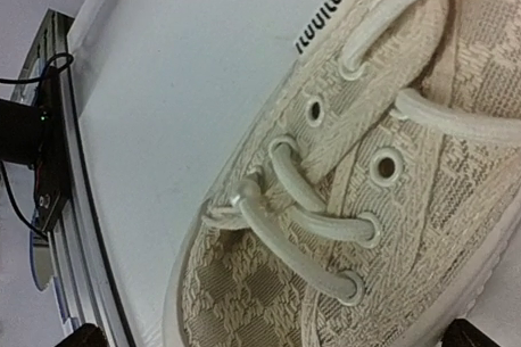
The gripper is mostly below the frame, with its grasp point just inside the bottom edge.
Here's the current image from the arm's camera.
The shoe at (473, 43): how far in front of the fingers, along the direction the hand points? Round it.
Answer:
1cm
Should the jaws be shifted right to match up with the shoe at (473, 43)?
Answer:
Yes
